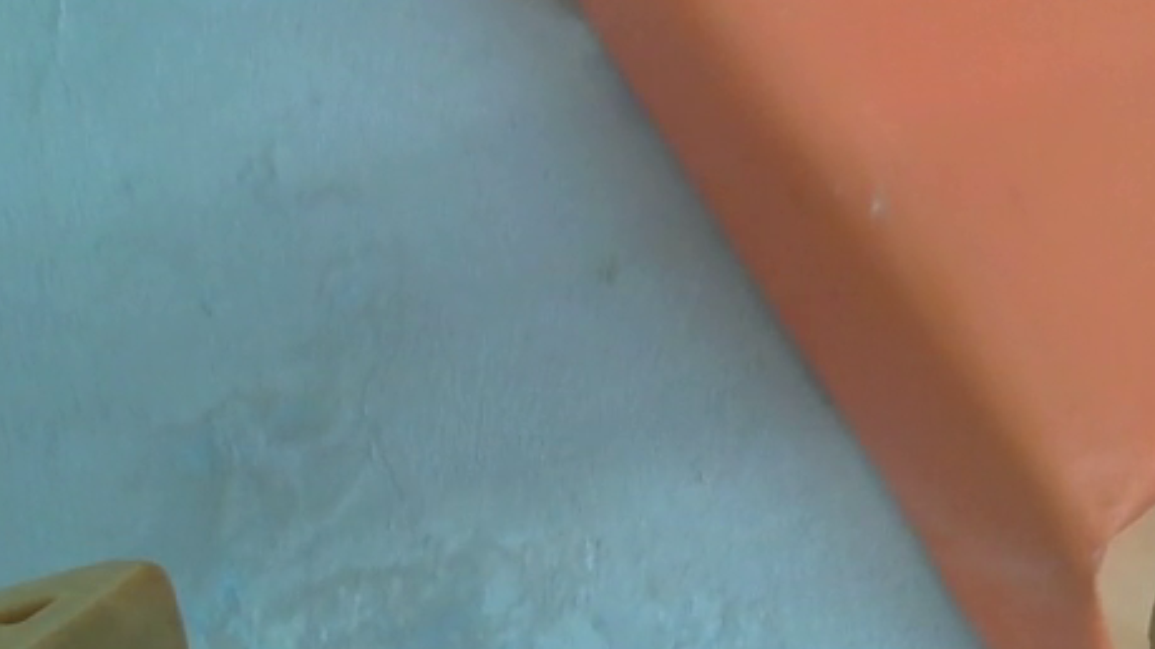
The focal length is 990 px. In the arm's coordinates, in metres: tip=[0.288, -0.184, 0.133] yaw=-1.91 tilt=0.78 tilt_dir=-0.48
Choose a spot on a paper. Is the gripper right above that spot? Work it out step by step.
Paper: pixel (1040, 16)
Where the gripper would land: (578, 572)
Offset right in the picture ≈ 0.071 m
Offset up in the picture ≈ 0.091 m
Picture right, in the arm's axes = (cos(yaw), sin(yaw)) = (cos(-1.91), sin(-1.91)) = (-0.333, -0.943)
Picture up, in the arm's axes = (-sin(yaw), cos(yaw)) = (0.943, -0.333)
Move = offset right × picture right + offset up × picture up = 0.071 × (-0.333, -0.943) + 0.091 × (0.943, -0.333) = (0.062, -0.097) m
New position = tip + move = (0.288, -0.184) + (0.062, -0.097) = (0.350, -0.281) m
Distance to move = √(0.062² + (-0.097)²) = 0.115 m
Lined up (within 0.02 m)? 0.115 ≥ 0.02, so no
